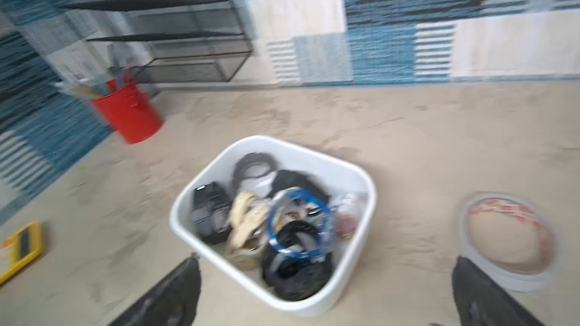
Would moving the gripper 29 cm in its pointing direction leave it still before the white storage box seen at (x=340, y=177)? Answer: Nope.
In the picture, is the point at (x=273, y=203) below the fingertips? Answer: Nope.
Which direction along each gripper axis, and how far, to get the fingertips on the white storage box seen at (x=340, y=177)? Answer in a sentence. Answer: The gripper should go 1.5 cm to the right, 12.1 cm down and 22.3 cm forward.
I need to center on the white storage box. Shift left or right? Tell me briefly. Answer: My answer: right.
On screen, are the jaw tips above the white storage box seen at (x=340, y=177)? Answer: Nope.
